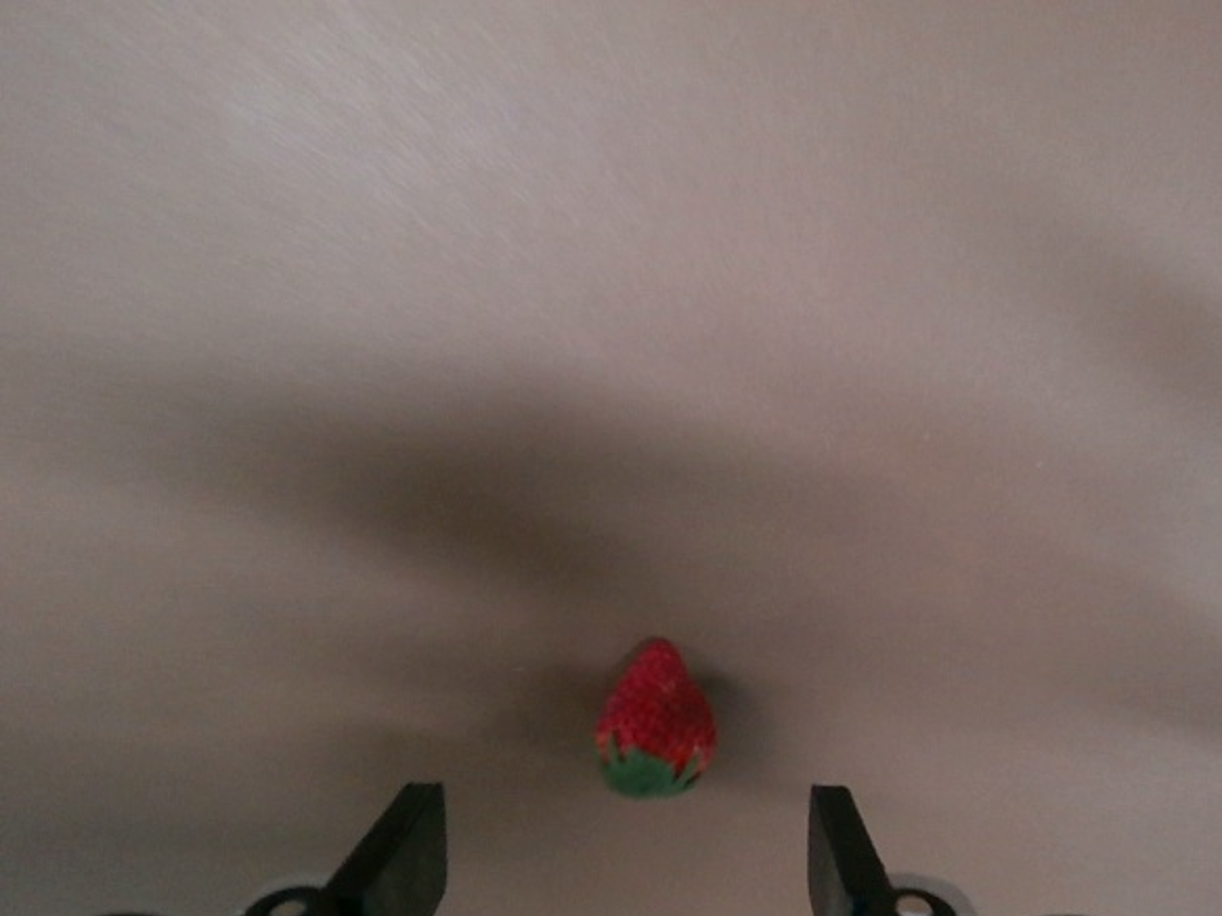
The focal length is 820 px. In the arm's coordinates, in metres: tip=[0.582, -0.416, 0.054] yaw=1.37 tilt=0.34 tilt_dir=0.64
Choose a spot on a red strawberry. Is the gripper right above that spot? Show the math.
Red strawberry: pixel (655, 728)
Where the gripper would land: (585, 688)
Offset right in the picture ≈ 0.015 m
Offset up in the picture ≈ -0.001 m
Picture right, in the arm's axes = (cos(yaw), sin(yaw)) = (cos(1.37), sin(1.37)) = (0.199, 0.980)
Picture up, in the arm's axes = (-sin(yaw), cos(yaw)) = (-0.980, 0.199)
Move = offset right * picture right + offset up * picture up = 0.015 * (0.199, 0.980) + (-0.001) * (-0.980, 0.199) = (0.004, 0.015) m
Target = tip + move = (0.582, -0.416) + (0.004, 0.015) = (0.586, -0.401) m
Length of the move = sqrt(0.004^2 + 0.015^2) = 0.016 m
Lined up (within 0.02 m)? 0.016 < 0.02, so yes
